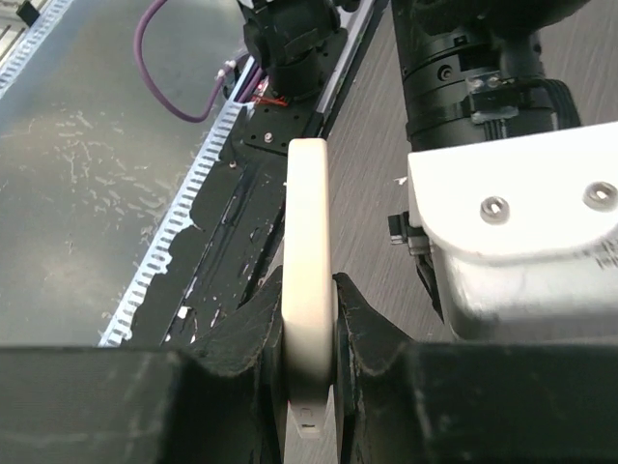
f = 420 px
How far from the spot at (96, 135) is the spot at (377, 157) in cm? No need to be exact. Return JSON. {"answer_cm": 37}
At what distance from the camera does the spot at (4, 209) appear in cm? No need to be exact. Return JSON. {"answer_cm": 53}
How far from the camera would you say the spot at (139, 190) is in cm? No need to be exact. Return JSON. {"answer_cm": 51}
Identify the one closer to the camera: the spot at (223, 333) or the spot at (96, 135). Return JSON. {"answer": "spot at (223, 333)"}
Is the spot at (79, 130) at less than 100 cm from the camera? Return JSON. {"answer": true}
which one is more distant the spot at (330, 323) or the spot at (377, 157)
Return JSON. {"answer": "spot at (377, 157)"}
